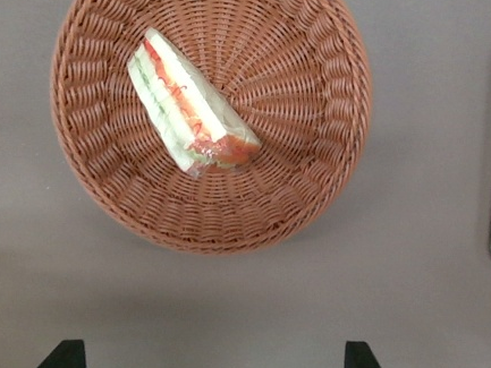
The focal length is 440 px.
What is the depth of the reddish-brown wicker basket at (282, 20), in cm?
39.5
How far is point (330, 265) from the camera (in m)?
0.510
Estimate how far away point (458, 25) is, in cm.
42.4
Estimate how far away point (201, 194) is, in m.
0.471
